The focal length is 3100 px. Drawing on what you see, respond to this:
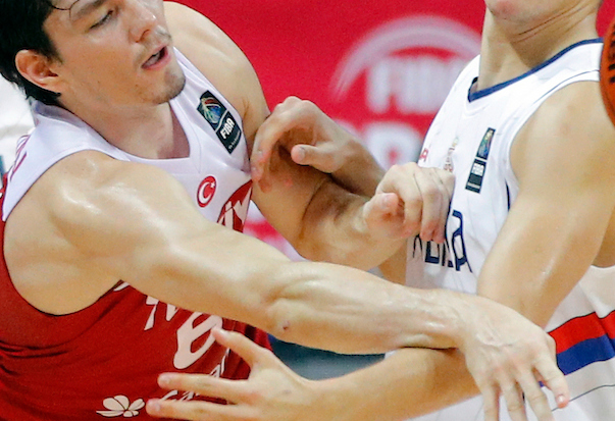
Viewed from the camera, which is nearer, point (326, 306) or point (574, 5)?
point (326, 306)

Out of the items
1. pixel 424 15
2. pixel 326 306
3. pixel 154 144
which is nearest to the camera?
pixel 326 306

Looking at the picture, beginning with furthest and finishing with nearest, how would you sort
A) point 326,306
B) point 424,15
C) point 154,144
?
point 424,15 → point 154,144 → point 326,306

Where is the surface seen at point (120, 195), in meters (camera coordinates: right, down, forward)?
(-0.40, -0.03, 6.69)

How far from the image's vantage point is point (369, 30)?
44.6ft

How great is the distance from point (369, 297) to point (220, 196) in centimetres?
146

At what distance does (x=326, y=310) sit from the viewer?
6.31m

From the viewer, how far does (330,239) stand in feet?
26.5

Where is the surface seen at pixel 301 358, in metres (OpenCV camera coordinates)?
(-0.02, 0.58, 12.09)

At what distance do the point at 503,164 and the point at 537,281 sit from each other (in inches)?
26.2

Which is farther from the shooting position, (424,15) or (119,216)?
(424,15)

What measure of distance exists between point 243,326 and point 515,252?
1.47 metres

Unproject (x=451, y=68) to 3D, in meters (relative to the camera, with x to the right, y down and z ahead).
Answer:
(0.63, -0.62, 13.51)

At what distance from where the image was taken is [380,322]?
6270 mm

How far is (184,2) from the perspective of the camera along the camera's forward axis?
44.4 feet

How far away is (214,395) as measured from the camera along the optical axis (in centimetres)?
609

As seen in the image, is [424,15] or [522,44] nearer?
[522,44]

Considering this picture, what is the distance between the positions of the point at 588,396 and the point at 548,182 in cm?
68

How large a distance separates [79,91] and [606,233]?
4.19ft

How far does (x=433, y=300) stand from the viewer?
630cm

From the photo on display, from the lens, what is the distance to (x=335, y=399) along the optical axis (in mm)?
6246

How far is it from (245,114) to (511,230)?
58.1 inches

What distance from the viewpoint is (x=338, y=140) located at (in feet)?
26.6
